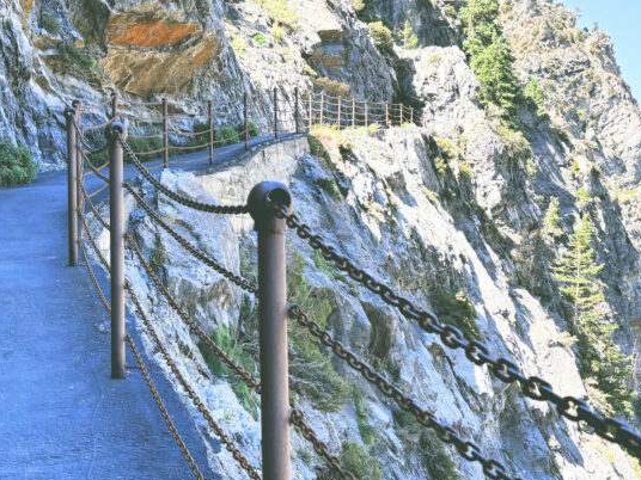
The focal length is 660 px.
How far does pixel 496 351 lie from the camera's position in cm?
2040

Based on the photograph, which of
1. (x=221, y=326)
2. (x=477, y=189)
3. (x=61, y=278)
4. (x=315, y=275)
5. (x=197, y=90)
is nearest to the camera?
(x=61, y=278)

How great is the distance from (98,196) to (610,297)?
43212 mm

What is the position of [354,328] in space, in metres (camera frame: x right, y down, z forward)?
(0.60, 1.66, 12.30)

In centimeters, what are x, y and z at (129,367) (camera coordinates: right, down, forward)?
(-132, 88, 446)

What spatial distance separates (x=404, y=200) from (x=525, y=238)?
57.3 ft

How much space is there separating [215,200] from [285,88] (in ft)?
57.5

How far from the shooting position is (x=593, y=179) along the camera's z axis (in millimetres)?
49576

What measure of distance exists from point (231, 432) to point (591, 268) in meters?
41.8

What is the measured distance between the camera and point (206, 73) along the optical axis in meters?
23.3

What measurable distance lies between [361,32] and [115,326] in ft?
100.0

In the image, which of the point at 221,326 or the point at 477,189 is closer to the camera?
the point at 221,326

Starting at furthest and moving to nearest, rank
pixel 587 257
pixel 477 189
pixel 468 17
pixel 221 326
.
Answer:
1. pixel 468 17
2. pixel 587 257
3. pixel 477 189
4. pixel 221 326

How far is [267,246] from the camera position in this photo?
1890 mm

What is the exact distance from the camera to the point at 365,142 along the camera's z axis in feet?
65.0

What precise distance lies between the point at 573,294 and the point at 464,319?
85.4ft

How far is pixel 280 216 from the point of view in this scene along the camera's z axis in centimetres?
188

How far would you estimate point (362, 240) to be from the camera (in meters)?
16.2

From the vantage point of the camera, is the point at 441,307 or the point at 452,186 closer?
the point at 441,307

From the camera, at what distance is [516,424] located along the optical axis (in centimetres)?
1953

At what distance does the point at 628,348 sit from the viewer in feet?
153

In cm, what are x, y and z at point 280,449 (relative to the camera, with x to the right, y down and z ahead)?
(-12, 61, 189)

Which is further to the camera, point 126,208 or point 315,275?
point 315,275
